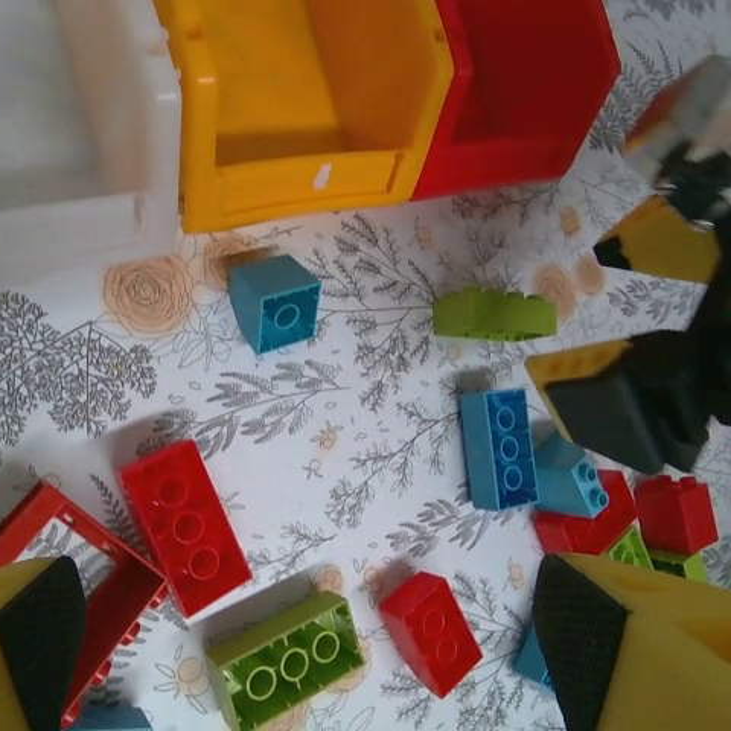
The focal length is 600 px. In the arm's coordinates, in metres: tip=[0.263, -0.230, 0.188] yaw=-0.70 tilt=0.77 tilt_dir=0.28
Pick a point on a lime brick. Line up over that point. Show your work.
Lime brick: pixel (285, 660)
Where the gripper would land: (110, 511)
Offset right in the picture ≈ 0.075 m
Offset up in the picture ≈ -0.065 m
Picture right, in the arm's axes = (cos(yaw), sin(yaw)) = (cos(-0.70), sin(-0.70)) = (0.765, -0.644)
Picture up, in the arm's axes = (-sin(yaw), cos(yaw)) = (0.644, 0.765)
Move = offset right × picture right + offset up × picture up = 0.075 × (0.765, -0.644) + (-0.065) × (0.644, 0.765) = (0.016, -0.098) m
New position = tip + move = (0.263, -0.230) + (0.016, -0.098) = (0.279, -0.328) m
Length of the move = √(0.016² + (-0.098)²) = 0.099 m
Lined up before the move (within 0.02 m)? 0.099 ≥ 0.02, so no
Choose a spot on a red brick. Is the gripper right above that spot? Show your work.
Red brick: pixel (186, 527)
Where the gripper would land: (110, 511)
Offset right in the picture ≈ 0.027 m
Offset up in the picture ≈ -0.006 m
Picture right, in the arm's axes = (cos(yaw), sin(yaw)) = (cos(-0.70), sin(-0.70)) = (0.765, -0.644)
Picture up, in the arm's axes = (-sin(yaw), cos(yaw)) = (0.644, 0.765)
Move = offset right × picture right + offset up × picture up = 0.027 × (0.765, -0.644) + (-0.006) × (0.644, 0.765) = (0.017, -0.022) m
New position = tip + move = (0.263, -0.230) + (0.017, -0.022) = (0.280, -0.252) m
Length of the move = √(0.017² + (-0.022)²) = 0.028 m
Lined up (within 0.02 m)? 0.028 ≥ 0.02, so no
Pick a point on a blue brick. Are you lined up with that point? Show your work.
Blue brick: pixel (497, 443)
Where the gripper would land: (110, 511)
Offset right in the picture ≈ 0.197 m
Offset up in the picture ≈ 0.029 m
Picture right, in the arm's axes = (cos(yaw), sin(yaw)) = (cos(-0.70), sin(-0.70)) = (0.765, -0.644)
Picture up, in the arm's axes = (-sin(yaw), cos(yaw)) = (0.644, 0.765)
Move = offset right × picture right + offset up × picture up = 0.197 × (0.765, -0.644) + 0.029 × (0.644, 0.765) = (0.169, -0.105) m
New position = tip + move = (0.263, -0.230) + (0.169, -0.105) = (0.432, -0.335) m
Length of the move = √(0.169² + (-0.105)²) = 0.199 m
Lined up (within 0.02 m)? 0.199 ≥ 0.02, so no
